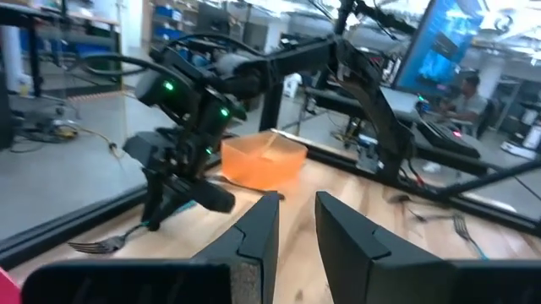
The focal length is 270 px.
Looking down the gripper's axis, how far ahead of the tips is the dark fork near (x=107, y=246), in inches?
Around 7.0 in.
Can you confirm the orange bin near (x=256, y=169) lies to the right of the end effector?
No.
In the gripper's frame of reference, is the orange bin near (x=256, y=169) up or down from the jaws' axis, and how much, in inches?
Down 6.3 in.
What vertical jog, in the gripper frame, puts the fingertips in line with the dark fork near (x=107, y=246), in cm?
Down 16.6 cm.
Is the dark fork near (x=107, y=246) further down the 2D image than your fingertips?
Yes.
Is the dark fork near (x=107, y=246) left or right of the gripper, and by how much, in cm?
Left 21.5 cm.
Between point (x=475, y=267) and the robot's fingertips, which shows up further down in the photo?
Point (x=475, y=267).
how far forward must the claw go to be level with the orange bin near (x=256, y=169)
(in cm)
Around 41.1 cm.
